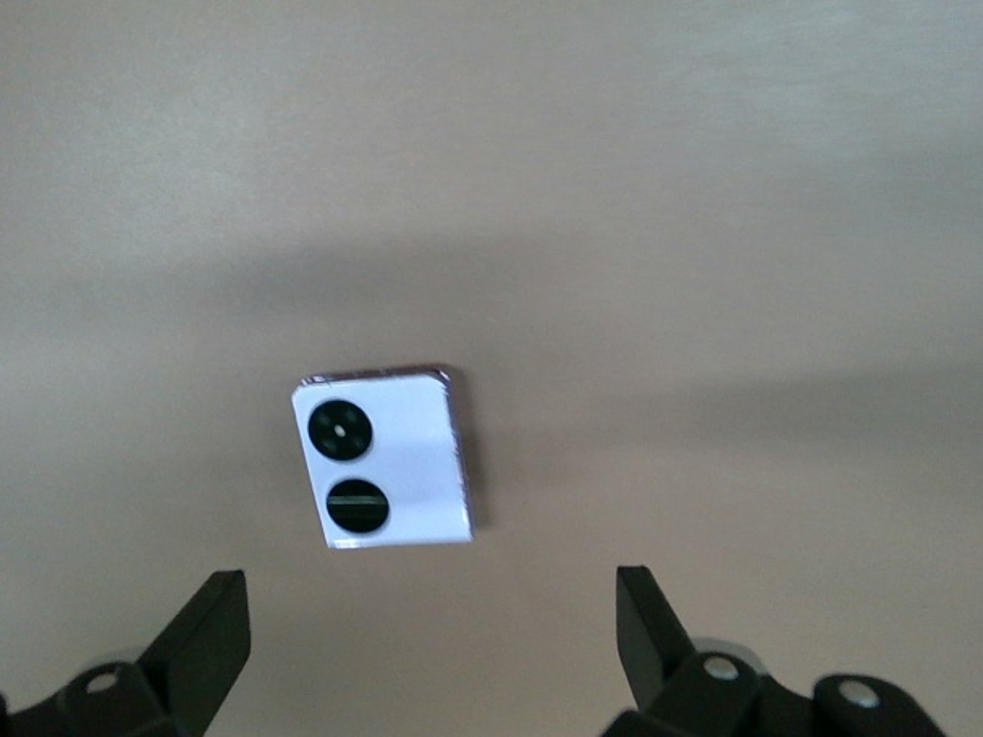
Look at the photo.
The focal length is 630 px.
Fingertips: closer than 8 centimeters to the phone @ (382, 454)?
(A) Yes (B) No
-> B
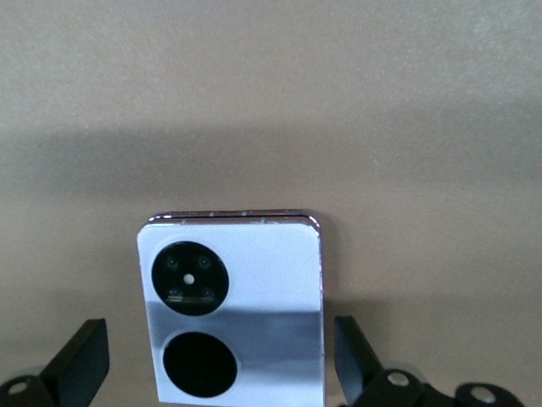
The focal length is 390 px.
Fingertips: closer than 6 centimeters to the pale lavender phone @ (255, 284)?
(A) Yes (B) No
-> A
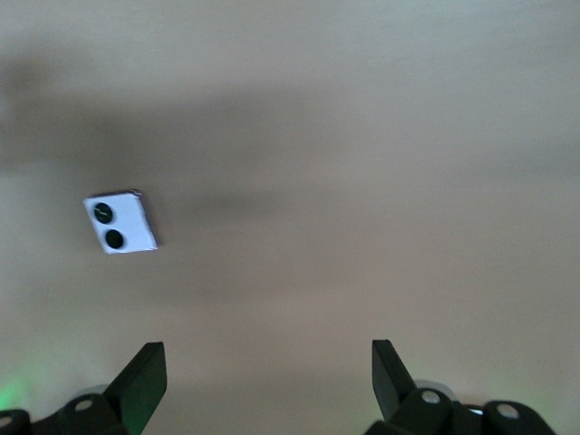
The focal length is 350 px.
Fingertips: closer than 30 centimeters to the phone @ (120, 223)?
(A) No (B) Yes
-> A
